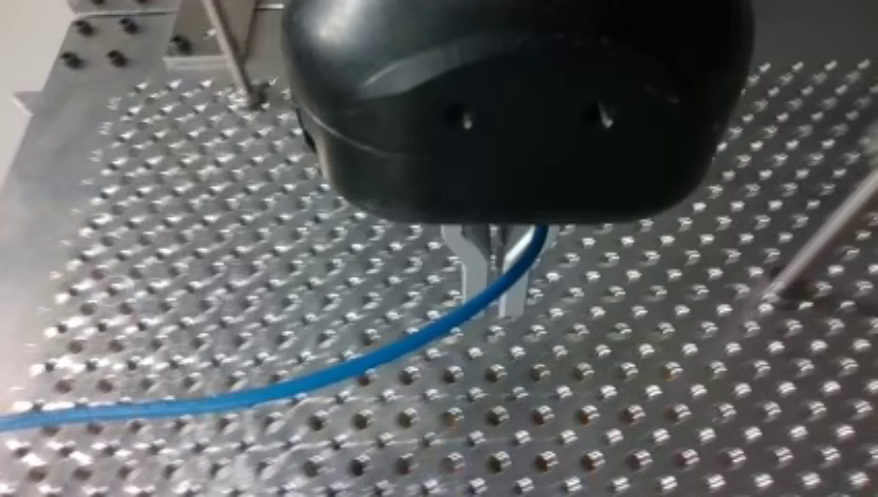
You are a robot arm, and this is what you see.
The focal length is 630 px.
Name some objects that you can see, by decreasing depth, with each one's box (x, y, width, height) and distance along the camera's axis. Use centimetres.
1. metal rod: [203, 0, 56, 106]; 34.5 cm
2. metal rod: [766, 170, 112, 128]; 25.2 cm

